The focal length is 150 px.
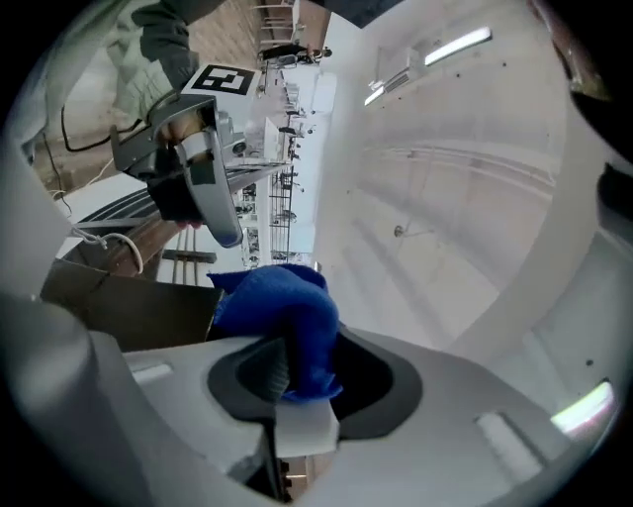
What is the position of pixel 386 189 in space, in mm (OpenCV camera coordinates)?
(1889, -1686, 3645)

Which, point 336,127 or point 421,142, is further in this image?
point 336,127

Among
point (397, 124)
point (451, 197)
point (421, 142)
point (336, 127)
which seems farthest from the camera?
point (336, 127)

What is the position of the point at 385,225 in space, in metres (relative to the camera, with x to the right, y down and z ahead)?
(1.814, -0.703, 3.688)

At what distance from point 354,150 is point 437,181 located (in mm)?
3868

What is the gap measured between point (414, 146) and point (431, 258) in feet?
7.765

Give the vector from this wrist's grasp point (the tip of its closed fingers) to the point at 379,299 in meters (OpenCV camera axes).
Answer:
(1.662, 1.199, 3.545)

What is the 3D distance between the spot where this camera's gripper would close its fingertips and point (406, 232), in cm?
334.3

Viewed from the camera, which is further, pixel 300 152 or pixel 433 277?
pixel 300 152

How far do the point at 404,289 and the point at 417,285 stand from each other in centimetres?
38.1

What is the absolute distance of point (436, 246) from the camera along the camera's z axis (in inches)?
85.99

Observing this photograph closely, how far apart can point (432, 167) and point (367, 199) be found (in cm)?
247.8

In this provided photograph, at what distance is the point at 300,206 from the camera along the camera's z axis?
6268 mm

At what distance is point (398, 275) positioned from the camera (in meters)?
3.131

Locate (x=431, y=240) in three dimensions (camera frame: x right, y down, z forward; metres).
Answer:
(2.076, -0.213, 2.289)

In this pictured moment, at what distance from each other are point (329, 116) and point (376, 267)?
6.622 metres

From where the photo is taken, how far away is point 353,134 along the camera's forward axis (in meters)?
4.768

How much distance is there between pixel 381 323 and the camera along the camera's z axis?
3.427 metres

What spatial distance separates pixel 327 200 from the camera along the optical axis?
599.4cm

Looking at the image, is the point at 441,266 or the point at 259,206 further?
the point at 259,206

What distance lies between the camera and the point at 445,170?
6.206 feet

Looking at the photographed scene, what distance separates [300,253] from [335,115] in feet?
21.020

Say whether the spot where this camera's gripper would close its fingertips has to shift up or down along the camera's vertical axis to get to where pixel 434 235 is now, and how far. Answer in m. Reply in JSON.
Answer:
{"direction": "up", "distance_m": 0.350}

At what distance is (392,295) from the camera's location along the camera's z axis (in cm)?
322.4

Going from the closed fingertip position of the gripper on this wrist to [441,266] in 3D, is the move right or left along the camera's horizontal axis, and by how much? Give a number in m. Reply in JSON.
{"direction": "right", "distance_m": 2.123}

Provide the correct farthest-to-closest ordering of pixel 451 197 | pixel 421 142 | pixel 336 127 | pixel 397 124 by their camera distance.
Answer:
pixel 336 127 → pixel 397 124 → pixel 421 142 → pixel 451 197

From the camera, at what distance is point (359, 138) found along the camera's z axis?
15.056 feet
